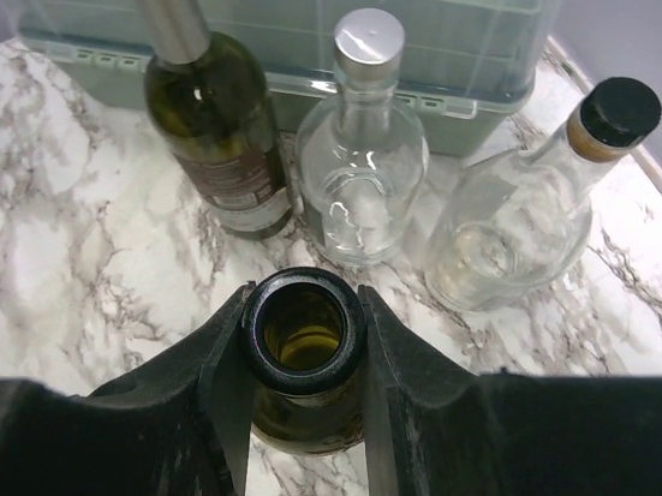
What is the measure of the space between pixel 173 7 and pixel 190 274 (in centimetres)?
27.0

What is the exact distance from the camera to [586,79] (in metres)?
0.487

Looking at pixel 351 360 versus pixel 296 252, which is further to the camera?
pixel 296 252

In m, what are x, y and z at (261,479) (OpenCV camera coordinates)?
(-0.056, 0.185, 0.379)

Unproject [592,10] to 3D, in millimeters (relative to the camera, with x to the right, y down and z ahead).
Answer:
(256, -232, 448)

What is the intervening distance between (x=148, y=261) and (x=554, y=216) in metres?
0.345

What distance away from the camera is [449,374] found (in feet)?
0.261

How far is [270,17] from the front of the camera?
1.057 feet

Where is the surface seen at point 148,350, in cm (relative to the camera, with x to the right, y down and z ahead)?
(-16.0, 8.9, 41.3)

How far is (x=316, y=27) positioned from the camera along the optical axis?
321 millimetres

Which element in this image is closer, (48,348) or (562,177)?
(562,177)

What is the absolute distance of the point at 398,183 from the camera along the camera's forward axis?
0.971ft

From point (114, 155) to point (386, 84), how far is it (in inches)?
13.65

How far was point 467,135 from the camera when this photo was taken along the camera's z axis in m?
0.402

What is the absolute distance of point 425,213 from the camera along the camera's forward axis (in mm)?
444

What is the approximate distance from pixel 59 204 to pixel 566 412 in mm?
513

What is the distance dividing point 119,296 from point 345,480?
0.253 m

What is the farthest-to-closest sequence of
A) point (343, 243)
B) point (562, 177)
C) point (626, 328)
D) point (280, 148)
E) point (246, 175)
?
point (626, 328) → point (343, 243) → point (280, 148) → point (246, 175) → point (562, 177)

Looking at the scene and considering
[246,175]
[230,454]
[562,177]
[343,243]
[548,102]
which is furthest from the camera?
[548,102]

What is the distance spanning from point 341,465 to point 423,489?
1.135ft

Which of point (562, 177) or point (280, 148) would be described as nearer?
point (562, 177)

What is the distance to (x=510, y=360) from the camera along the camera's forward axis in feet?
1.318

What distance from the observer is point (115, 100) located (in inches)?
18.38
